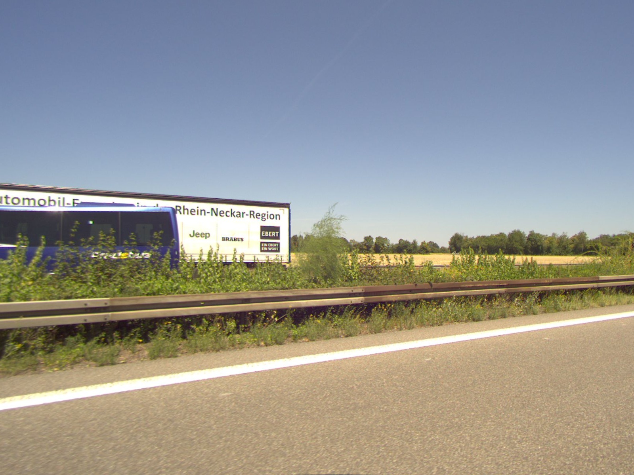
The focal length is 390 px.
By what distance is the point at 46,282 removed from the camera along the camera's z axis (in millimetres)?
5778

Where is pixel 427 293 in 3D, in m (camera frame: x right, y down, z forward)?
(2.25, 1.08, 7.77)

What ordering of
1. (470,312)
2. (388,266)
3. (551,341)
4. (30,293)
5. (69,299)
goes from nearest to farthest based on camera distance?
(69,299) → (30,293) → (551,341) → (470,312) → (388,266)

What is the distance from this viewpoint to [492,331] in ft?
20.8

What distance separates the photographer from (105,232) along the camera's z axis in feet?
21.3

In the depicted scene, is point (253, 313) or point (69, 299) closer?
point (69, 299)

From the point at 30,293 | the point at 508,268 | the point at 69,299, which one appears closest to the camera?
the point at 69,299

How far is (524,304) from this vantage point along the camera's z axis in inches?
334

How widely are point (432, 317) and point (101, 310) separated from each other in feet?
17.6

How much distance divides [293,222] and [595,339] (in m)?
15.7

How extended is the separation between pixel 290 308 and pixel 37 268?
3836 millimetres

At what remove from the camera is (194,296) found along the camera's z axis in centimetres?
570

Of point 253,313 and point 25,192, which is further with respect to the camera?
point 25,192

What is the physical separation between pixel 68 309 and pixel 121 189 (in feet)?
43.0

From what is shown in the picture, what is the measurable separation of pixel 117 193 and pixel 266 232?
6686 mm

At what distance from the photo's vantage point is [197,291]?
5837mm

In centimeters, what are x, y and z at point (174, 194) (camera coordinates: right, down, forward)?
(-634, -182, 1784)

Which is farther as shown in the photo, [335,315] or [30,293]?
[335,315]

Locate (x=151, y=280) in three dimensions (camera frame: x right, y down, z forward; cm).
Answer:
(-232, 59, 564)

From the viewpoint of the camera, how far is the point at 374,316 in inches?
269

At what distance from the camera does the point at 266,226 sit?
1980 cm

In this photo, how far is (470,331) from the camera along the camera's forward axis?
20.9ft

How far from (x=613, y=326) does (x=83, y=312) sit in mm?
8527
